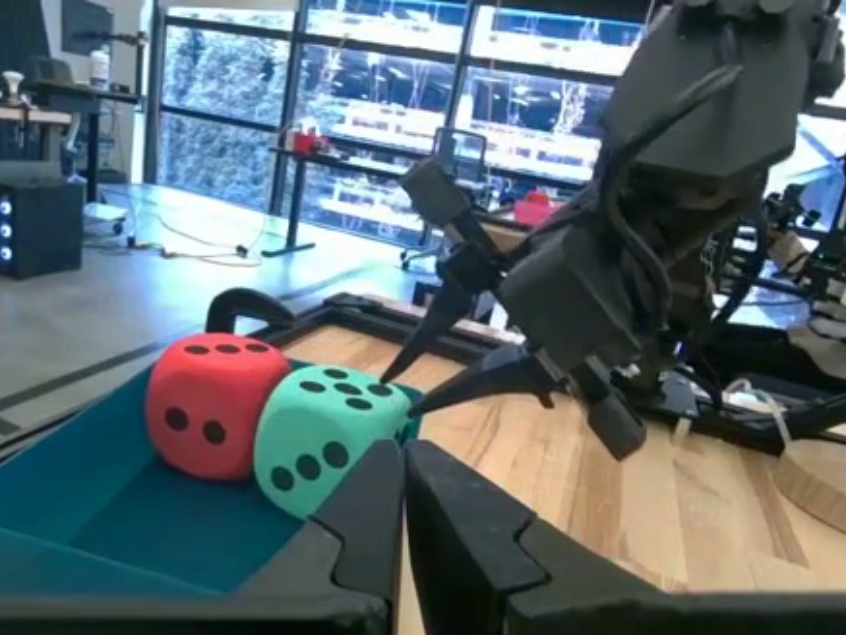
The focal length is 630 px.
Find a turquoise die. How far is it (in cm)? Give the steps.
Pixel: (330, 436)
Endpoints: (257, 483), (376, 376)
Span in the image = sqrt((376 - 257)^2 + (483 - 376)^2) = 160 px
Physical span ≈ 10.6 cm
Distance = focal length * physical span / span in the image = 630 * 10.6 / 160 = 41.7 cm
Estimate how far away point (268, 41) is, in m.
4.60
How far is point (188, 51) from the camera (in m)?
4.84
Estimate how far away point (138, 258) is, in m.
4.08
